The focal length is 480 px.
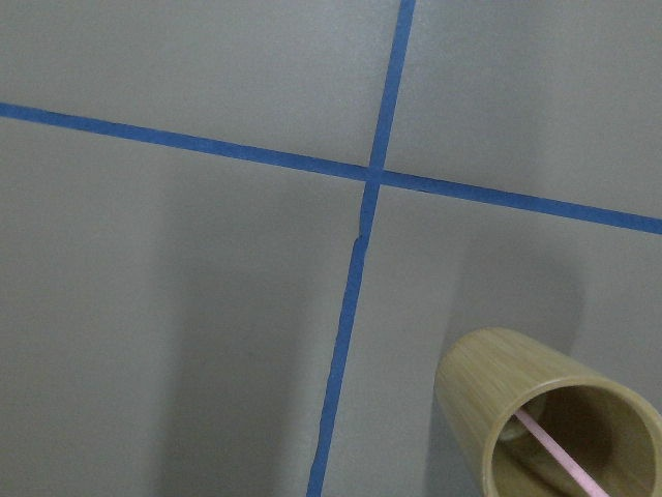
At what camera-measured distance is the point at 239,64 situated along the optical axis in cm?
32.9

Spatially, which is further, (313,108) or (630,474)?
(313,108)

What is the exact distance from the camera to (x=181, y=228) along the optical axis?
0.332 m

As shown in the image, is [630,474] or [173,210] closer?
[630,474]

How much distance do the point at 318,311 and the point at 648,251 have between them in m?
0.224

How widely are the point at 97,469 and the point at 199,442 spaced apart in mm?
76

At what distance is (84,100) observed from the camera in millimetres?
335

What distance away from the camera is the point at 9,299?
0.339 meters

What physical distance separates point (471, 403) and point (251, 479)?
17.9cm

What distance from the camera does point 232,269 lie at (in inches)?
13.03

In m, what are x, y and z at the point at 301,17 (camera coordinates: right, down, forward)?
(-0.021, -0.157, 0.327)

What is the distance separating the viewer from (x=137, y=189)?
0.333m

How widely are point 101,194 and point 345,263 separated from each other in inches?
6.98

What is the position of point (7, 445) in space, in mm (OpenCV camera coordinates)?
(-232, 142, 340)

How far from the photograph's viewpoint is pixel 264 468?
0.331 metres

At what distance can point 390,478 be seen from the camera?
32.7 centimetres

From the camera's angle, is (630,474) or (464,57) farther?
(464,57)

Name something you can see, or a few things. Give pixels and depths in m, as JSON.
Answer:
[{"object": "chopstick", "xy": [553, 454], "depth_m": 0.230}, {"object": "holder", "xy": [547, 413], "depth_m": 0.293}]
